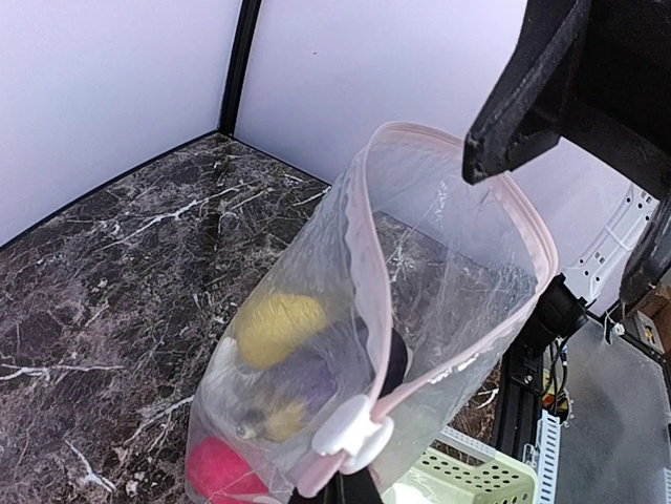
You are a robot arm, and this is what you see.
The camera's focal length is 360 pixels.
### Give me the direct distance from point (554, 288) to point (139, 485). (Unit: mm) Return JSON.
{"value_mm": 536}

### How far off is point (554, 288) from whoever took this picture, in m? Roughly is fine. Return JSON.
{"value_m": 0.45}

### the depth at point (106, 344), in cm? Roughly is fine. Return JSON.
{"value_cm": 35}

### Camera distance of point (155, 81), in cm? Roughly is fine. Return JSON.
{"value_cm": 55}

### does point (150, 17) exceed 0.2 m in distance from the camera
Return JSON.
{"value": true}

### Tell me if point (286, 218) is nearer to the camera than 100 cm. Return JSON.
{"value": true}

